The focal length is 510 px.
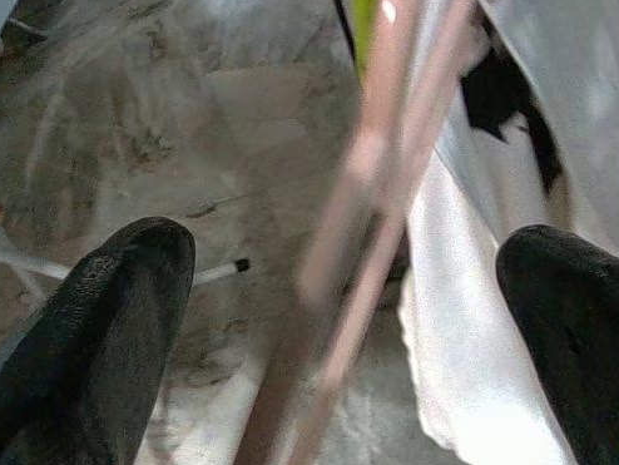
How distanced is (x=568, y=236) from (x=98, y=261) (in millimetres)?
79

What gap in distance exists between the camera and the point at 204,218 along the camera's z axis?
1196mm

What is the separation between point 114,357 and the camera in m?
0.067

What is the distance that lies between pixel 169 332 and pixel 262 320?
3.046 feet

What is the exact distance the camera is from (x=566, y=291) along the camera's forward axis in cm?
7.9

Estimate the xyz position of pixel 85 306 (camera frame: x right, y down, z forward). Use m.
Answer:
(-0.029, 0.010, 0.067)

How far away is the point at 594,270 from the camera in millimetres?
75

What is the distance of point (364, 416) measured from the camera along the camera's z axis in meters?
0.858

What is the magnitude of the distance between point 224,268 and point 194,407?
0.886 ft

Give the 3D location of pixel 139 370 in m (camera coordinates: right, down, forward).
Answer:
(-0.025, 0.021, 0.077)

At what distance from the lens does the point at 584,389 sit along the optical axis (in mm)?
75

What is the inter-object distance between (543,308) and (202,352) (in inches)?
38.64

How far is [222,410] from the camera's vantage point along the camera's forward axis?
3.078 feet

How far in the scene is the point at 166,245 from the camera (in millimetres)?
91

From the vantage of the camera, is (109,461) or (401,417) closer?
(109,461)

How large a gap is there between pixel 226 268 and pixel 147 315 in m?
0.985

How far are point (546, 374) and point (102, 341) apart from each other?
70mm

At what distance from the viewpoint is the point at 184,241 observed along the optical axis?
0.329 feet

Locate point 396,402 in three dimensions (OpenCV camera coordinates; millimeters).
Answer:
(145, 282, 855)
